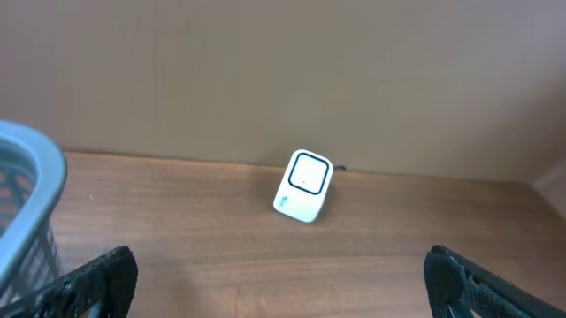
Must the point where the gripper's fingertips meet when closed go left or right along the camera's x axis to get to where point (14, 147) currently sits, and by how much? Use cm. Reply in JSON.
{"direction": "left", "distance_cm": 21.7}

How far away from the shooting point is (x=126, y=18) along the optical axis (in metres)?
0.413

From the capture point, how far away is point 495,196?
32.08 inches

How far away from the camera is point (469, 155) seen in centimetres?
76.5

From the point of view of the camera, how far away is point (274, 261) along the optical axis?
0.512 meters

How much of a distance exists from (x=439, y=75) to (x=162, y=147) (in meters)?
0.581

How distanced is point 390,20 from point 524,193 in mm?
757

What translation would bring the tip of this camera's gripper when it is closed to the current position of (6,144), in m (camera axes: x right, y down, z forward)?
(-0.223, -0.046, 0.134)

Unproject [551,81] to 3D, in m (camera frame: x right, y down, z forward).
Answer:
(0.579, -0.170, 0.616)

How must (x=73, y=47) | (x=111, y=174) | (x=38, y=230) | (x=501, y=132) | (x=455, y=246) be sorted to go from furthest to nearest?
(x=501, y=132)
(x=455, y=246)
(x=111, y=174)
(x=73, y=47)
(x=38, y=230)

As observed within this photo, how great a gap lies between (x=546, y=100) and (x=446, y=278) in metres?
0.814

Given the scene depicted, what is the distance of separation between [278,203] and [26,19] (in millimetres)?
483

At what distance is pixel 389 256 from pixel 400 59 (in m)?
0.384

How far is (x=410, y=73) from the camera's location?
55.2cm

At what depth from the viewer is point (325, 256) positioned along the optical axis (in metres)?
0.542

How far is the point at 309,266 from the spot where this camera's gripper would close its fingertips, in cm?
45.7

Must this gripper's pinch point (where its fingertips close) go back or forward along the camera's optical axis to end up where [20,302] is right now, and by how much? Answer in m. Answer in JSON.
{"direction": "back", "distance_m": 0.034}

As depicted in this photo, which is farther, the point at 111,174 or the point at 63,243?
the point at 111,174

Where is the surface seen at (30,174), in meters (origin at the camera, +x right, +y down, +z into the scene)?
(-0.213, 0.012, 0.238)

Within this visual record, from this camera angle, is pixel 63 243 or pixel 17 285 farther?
pixel 63 243

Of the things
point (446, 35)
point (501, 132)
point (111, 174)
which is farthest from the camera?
point (501, 132)

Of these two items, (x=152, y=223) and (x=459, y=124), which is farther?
(x=459, y=124)

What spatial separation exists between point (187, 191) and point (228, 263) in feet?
0.570

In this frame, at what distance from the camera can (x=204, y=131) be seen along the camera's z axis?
58.3 centimetres

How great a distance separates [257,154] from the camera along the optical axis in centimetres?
65.2

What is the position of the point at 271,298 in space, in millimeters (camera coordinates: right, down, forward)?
(-20, 224, 464)

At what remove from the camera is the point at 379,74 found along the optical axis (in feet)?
1.784
